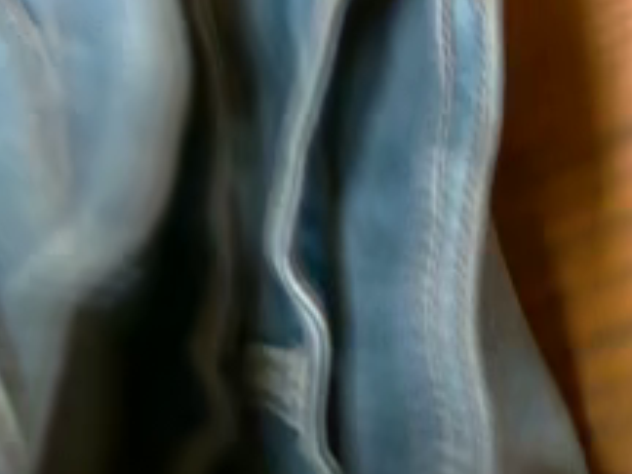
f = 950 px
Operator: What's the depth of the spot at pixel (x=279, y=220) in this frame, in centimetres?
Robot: Around 16.9cm.
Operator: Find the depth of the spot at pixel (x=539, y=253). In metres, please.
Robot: Around 0.206m.
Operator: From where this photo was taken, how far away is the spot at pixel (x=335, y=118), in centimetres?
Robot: Around 16.6cm.
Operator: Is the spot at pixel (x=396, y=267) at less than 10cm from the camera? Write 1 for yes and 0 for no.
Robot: 0
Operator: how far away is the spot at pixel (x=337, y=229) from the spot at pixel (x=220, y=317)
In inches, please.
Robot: Around 1.1in.
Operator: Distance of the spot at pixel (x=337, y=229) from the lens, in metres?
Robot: Around 0.168m.
